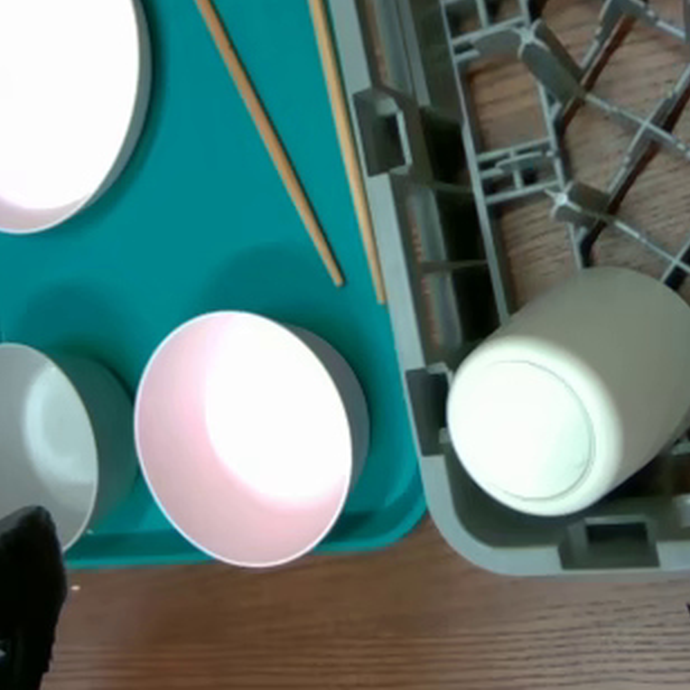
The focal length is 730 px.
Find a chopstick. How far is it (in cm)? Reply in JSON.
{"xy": [258, 117], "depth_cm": 37.3}
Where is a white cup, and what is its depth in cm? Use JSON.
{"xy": [581, 388], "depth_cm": 20.4}
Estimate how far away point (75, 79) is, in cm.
42.5
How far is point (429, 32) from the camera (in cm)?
30.2
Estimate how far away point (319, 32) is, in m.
0.358
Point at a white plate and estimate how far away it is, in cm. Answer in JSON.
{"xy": [34, 52], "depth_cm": 43.8}
